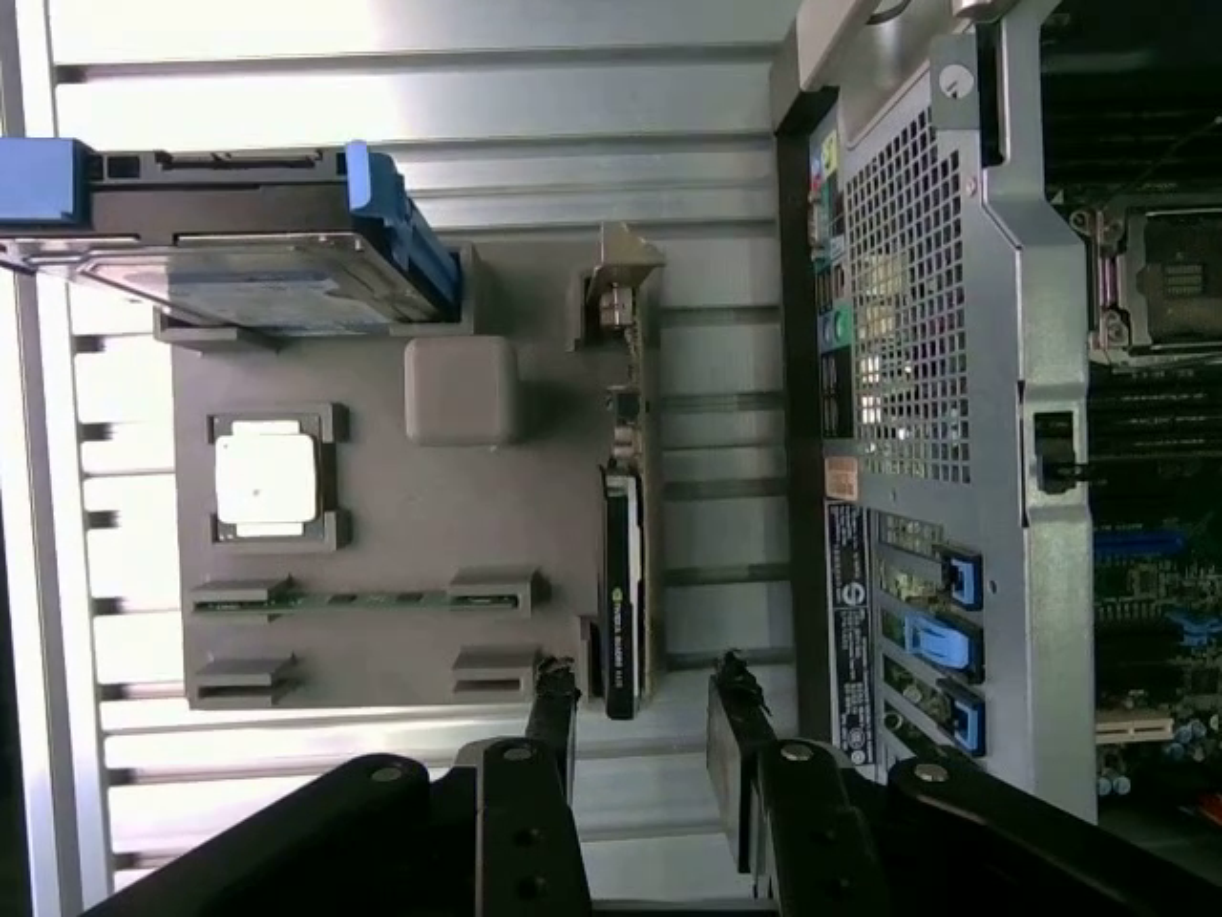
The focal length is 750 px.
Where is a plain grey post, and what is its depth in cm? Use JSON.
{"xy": [461, 388], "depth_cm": 19.8}
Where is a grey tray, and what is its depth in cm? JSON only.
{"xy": [382, 537], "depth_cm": 33.9}
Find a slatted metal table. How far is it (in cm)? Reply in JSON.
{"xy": [382, 115], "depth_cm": 33.9}
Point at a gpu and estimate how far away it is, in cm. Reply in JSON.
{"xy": [621, 575], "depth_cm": 26.6}
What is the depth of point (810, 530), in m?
0.33
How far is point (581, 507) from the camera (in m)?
0.34
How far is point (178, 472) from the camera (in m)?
0.33
